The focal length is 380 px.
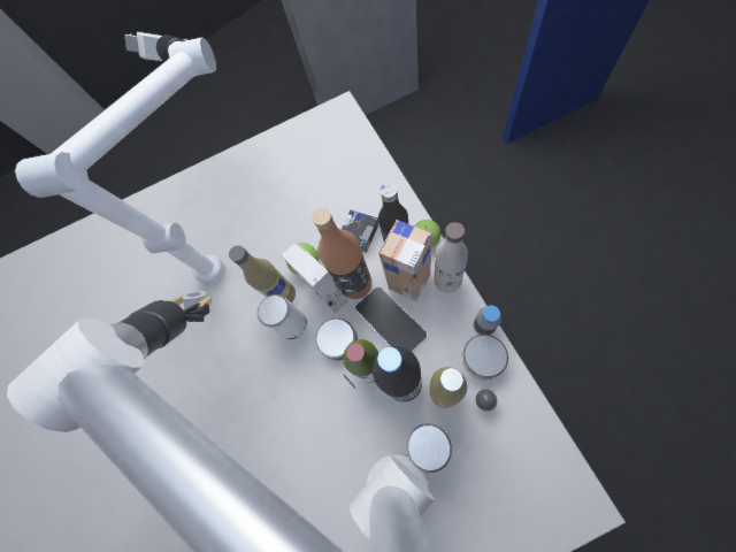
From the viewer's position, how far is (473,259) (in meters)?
1.62

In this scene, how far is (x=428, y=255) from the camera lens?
719 mm

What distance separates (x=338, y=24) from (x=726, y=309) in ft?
6.08

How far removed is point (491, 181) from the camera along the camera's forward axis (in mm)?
1747

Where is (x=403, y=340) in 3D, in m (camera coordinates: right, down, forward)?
(0.073, 0.135, 0.785)

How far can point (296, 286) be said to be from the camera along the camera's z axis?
87.5 cm

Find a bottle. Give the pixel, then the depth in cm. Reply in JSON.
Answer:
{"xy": [487, 320], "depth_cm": 69.4}

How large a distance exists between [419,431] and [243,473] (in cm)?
37.2

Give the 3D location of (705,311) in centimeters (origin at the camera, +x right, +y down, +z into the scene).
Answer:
(126.5, 13.1, 141.6)

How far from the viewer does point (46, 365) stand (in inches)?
15.70

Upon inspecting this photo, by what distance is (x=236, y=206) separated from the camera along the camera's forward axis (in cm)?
98.3

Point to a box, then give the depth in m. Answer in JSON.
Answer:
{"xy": [406, 259], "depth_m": 0.646}

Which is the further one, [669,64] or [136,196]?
[669,64]

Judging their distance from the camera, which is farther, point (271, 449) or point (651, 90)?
point (651, 90)

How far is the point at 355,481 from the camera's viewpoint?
71.1 centimetres

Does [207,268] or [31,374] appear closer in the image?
[31,374]

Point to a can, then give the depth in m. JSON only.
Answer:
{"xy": [335, 337], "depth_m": 0.781}

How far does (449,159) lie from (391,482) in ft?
5.21

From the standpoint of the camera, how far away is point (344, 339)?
777mm

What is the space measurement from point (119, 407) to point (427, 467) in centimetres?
45.0
